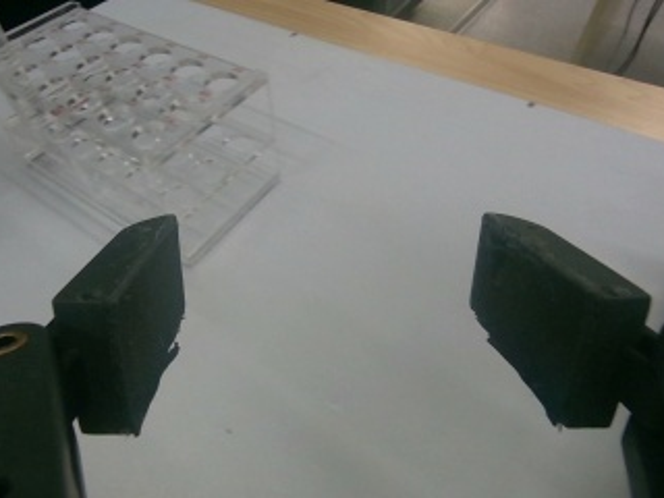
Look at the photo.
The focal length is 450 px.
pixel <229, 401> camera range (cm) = 19
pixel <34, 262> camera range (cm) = 24
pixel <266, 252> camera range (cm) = 24
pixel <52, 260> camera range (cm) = 24
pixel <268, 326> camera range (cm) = 21
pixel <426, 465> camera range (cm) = 18
